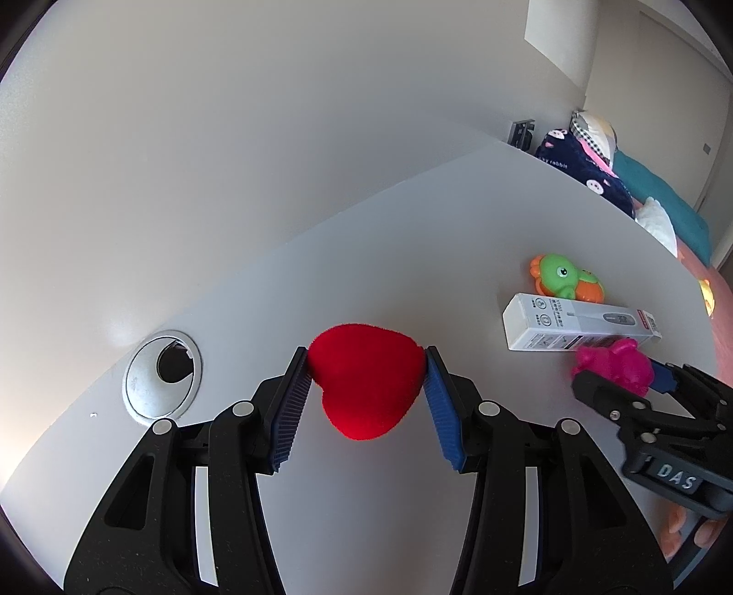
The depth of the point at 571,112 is 105 cm.
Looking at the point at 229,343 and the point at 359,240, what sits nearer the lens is the point at 229,343.
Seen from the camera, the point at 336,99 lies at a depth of 16 cm.
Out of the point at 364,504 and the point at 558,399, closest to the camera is the point at 364,504.
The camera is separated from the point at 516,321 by 15 cm.
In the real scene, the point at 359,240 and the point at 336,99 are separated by 11 cm, point to point.
